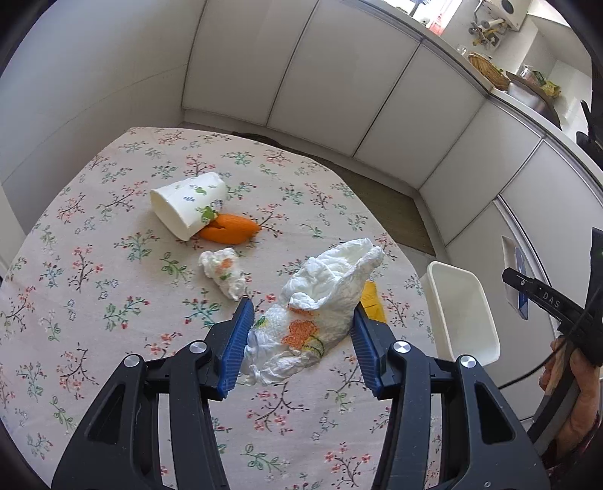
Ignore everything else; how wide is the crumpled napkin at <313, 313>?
~3.5 cm
